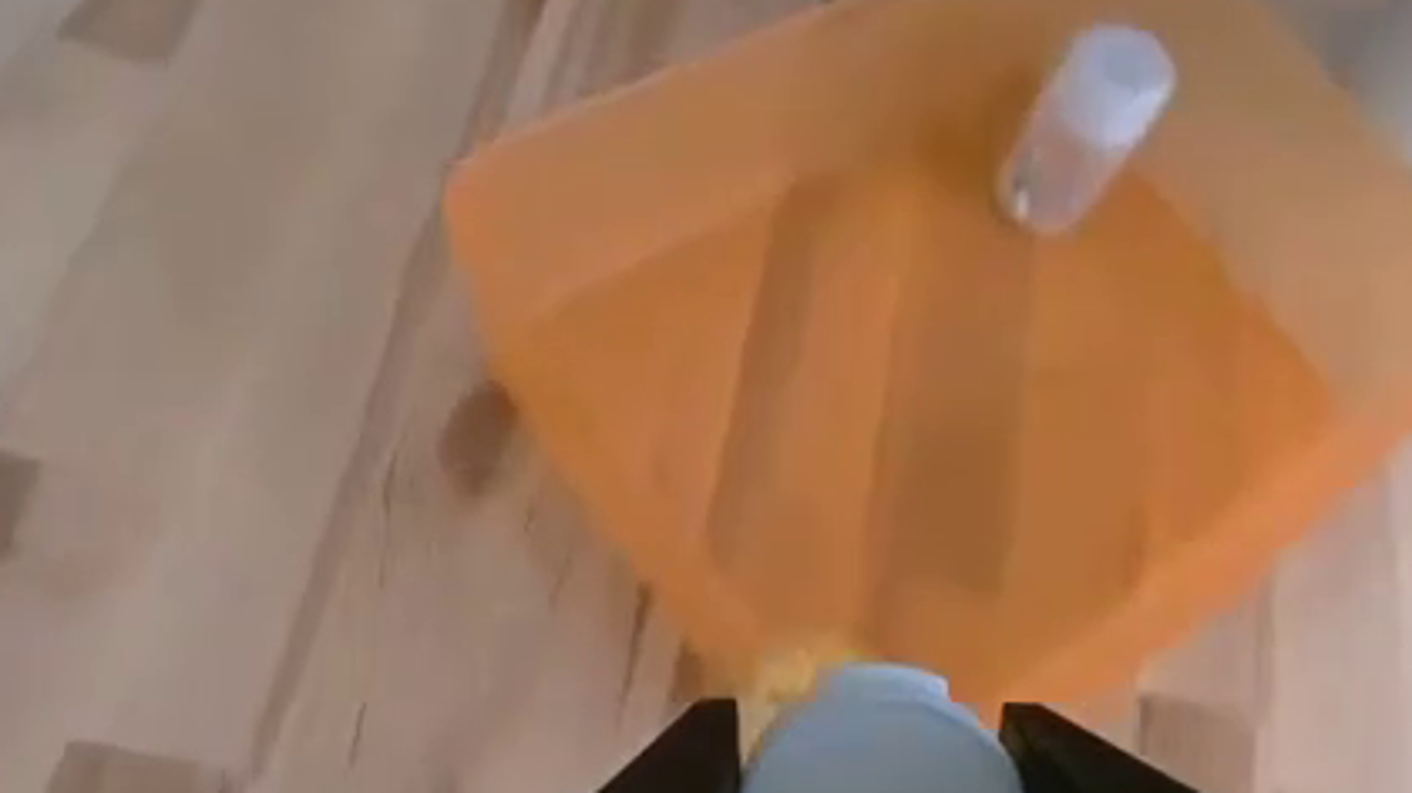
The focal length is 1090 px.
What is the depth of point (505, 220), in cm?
26.3
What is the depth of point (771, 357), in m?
0.318
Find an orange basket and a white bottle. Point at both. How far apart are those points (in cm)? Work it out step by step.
Orange basket: pixel (946, 441), depth ≈ 31.8 cm
White bottle: pixel (1111, 85), depth ≈ 30.6 cm
Gap in the image plane ≈ 10.9 cm
Depth gap = 31.8 - 30.6 = 1.2 cm
Straight-line distance = √(gap in the image plane² + depth gap²) = √(10.9² + 1.2²) = 11.0 cm
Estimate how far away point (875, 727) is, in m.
0.093
